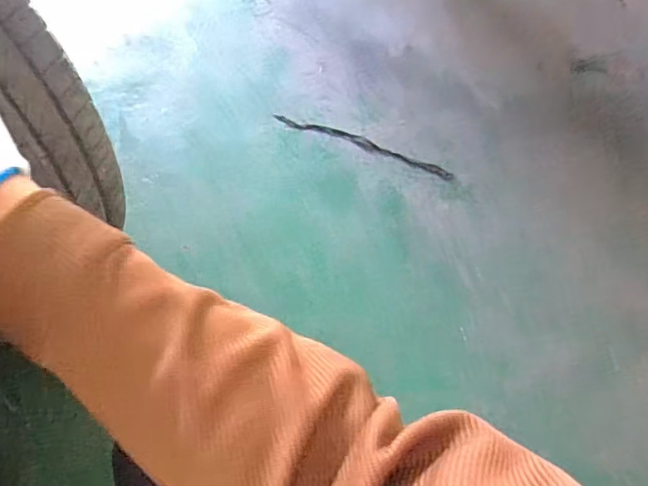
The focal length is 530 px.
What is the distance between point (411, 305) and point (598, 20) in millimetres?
946

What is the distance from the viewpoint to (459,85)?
120.1cm

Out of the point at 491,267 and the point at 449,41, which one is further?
the point at 449,41

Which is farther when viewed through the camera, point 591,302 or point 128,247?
point 591,302

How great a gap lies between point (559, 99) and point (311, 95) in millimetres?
518

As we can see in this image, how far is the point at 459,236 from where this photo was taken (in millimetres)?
1037

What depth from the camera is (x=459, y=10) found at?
1.426 metres

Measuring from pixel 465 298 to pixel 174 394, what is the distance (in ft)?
2.556

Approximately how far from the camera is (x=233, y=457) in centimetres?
25.6

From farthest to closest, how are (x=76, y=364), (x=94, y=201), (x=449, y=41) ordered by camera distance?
(x=449, y=41) > (x=94, y=201) > (x=76, y=364)

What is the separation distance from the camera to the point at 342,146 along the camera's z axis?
3.574 feet

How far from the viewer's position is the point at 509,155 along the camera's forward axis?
108.3 centimetres

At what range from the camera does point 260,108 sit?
1.119 meters

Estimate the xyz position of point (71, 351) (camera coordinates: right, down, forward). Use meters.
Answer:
(-0.139, 0.060, 0.279)

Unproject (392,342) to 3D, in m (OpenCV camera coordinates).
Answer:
(0.113, 0.166, 0.893)

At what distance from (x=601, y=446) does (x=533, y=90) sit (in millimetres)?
715

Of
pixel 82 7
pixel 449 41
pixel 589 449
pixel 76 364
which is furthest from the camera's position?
pixel 449 41

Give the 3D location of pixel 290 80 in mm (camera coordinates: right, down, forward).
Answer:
(-75, -360, 1164)

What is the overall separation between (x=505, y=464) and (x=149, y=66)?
113.3 cm

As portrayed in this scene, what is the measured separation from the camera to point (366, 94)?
3.864 feet

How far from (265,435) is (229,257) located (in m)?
0.704

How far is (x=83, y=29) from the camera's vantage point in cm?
115.1

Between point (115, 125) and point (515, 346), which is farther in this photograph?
point (115, 125)
